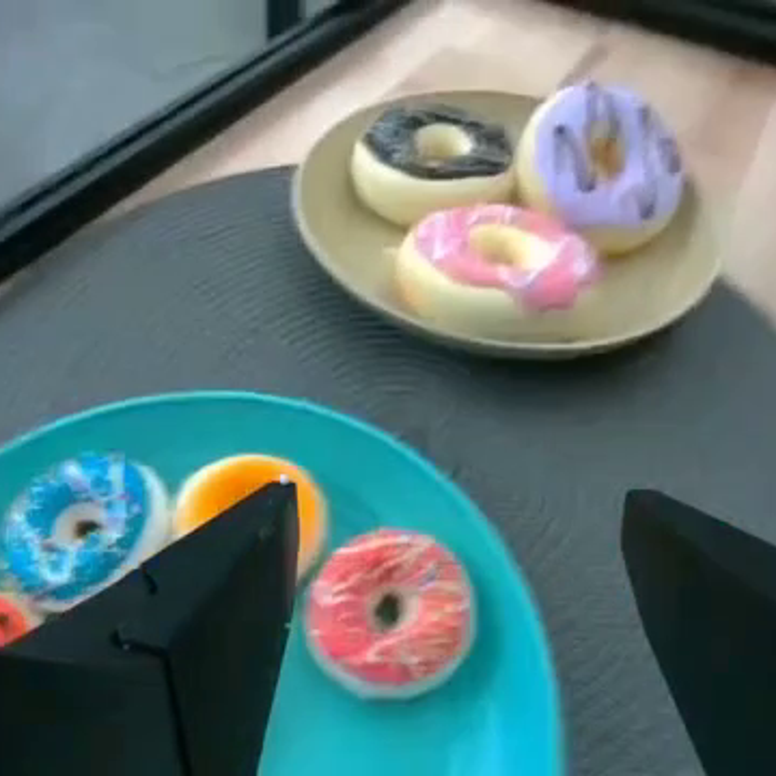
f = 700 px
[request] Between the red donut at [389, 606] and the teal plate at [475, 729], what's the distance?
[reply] 4.0cm
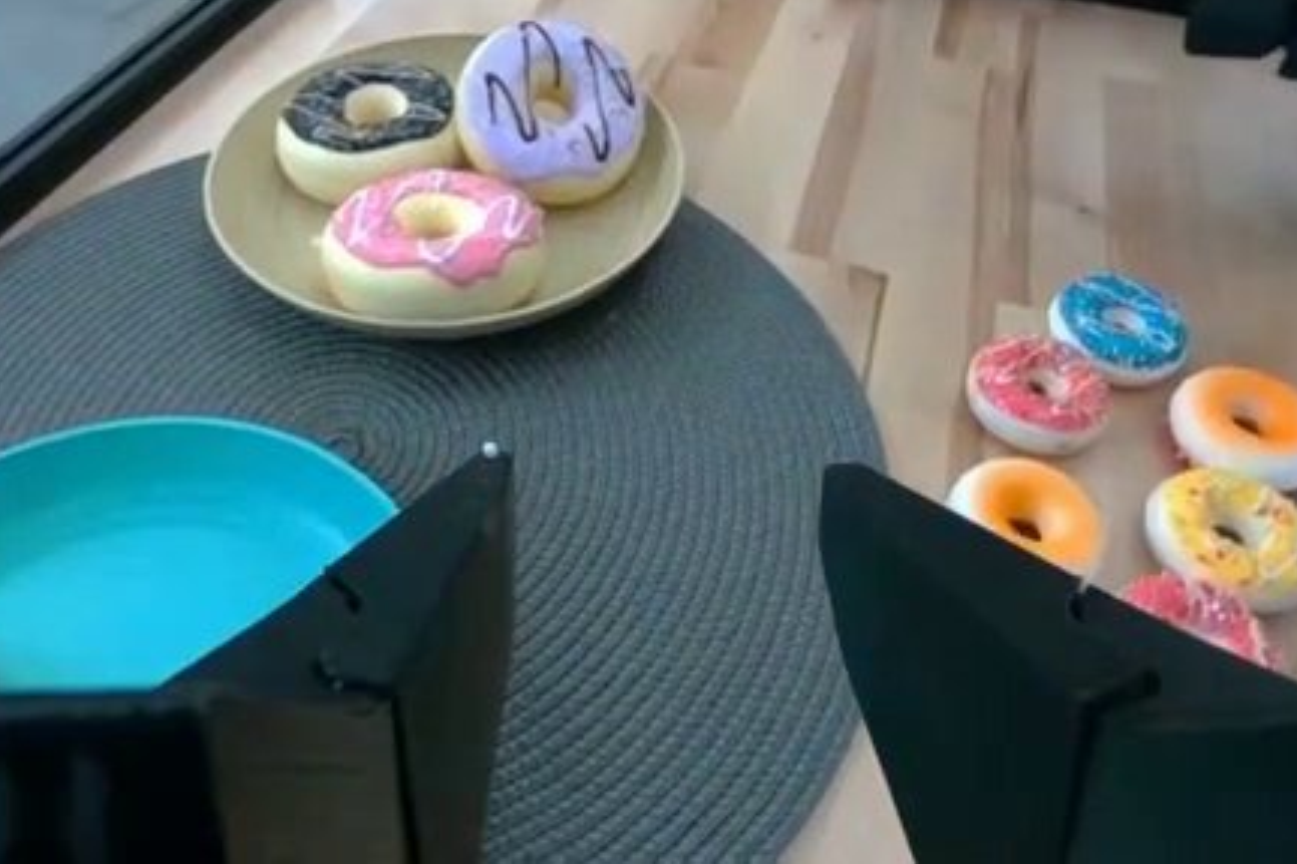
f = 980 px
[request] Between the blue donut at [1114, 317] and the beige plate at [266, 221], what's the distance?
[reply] 33.5cm
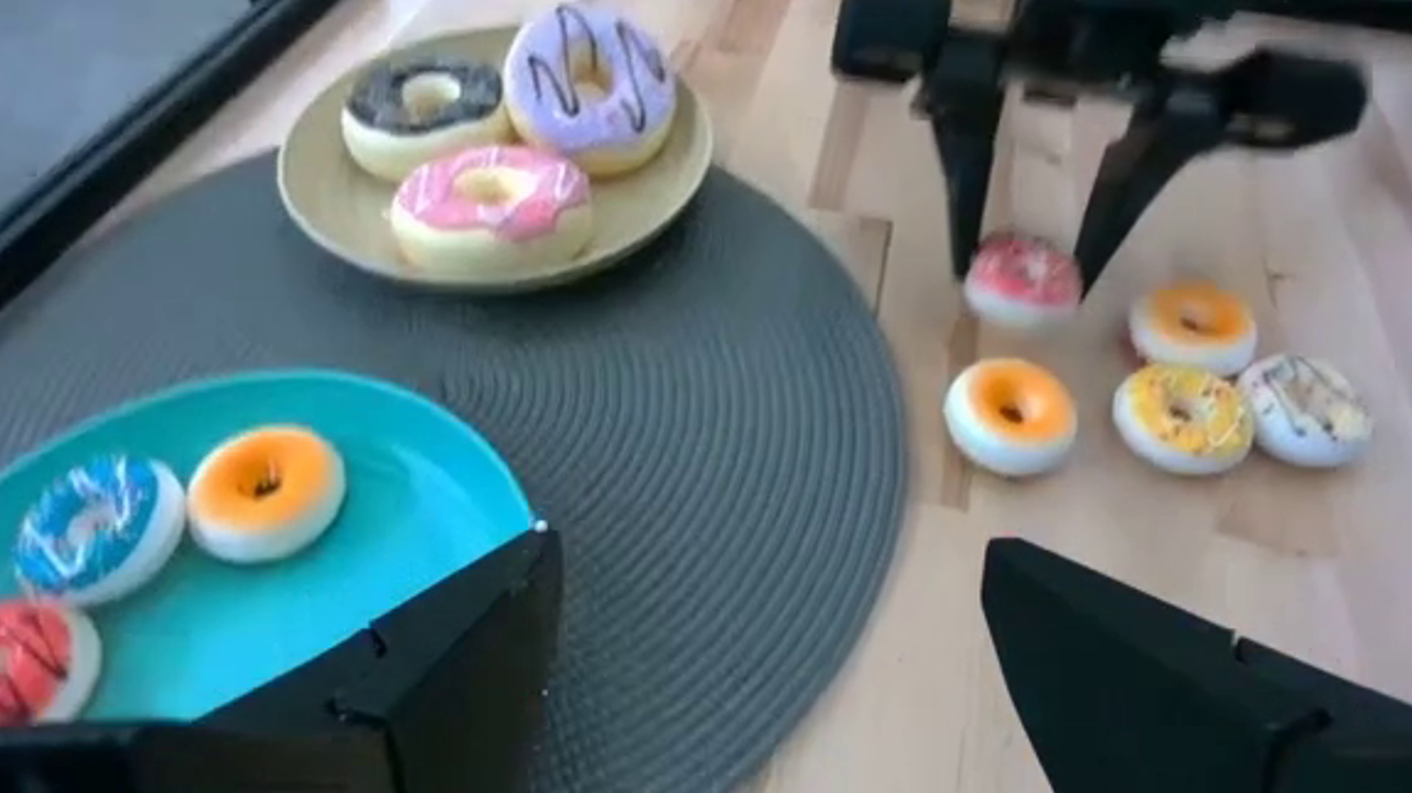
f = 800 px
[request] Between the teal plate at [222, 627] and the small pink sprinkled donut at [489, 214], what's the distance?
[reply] 17.3cm
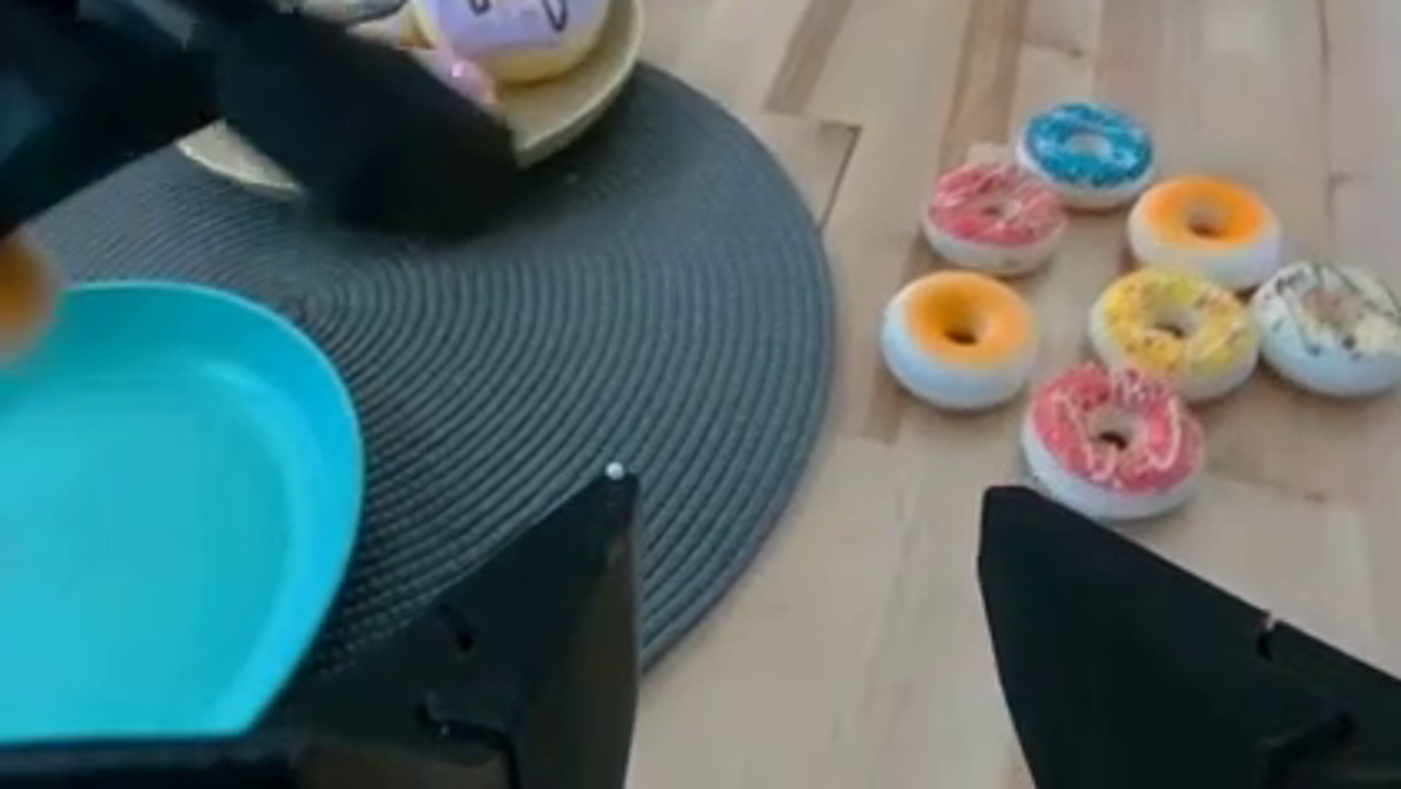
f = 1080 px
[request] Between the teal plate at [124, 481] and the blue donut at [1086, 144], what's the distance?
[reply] 33.8cm
